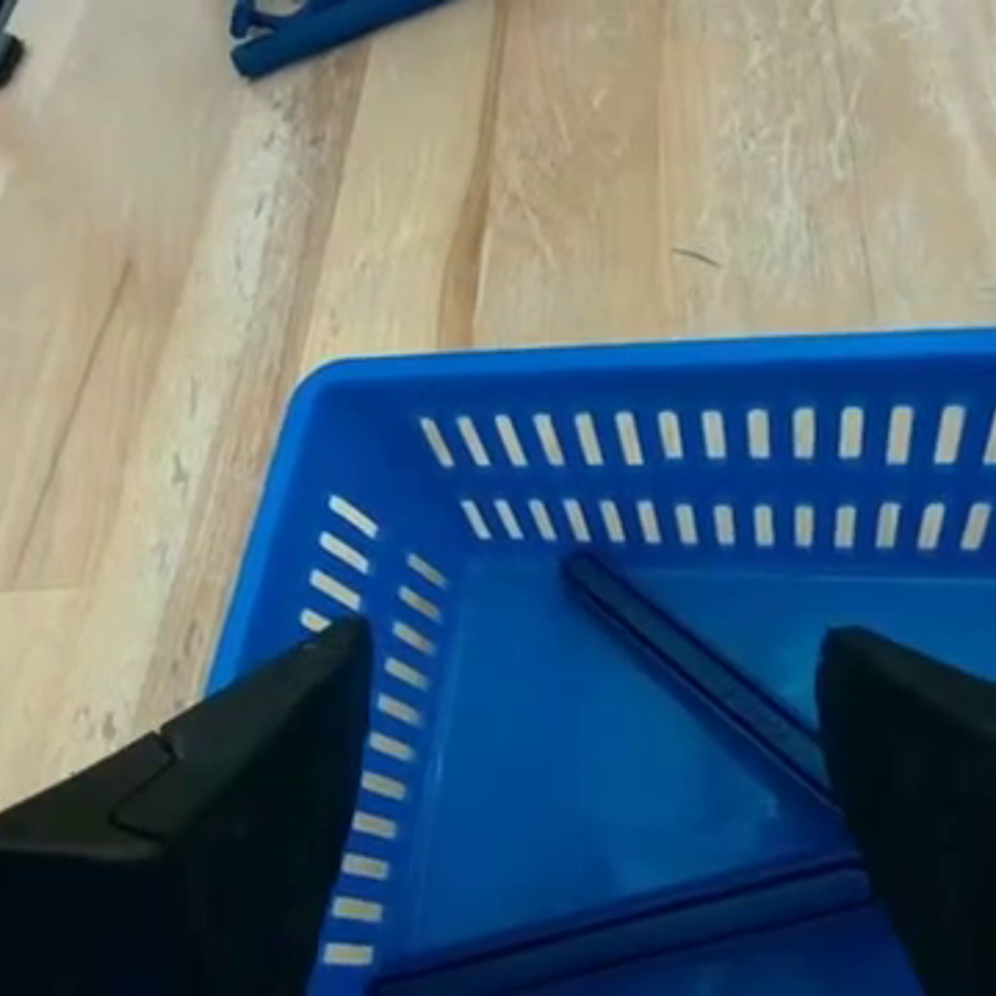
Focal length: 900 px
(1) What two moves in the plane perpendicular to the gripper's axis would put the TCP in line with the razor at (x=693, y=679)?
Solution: The gripper should go 2.5 centimeters right and 3.3 centimeters down.
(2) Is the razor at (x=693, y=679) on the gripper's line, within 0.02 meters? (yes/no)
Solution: no
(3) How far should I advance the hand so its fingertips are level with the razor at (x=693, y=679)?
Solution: Still 4.8 centimeters.
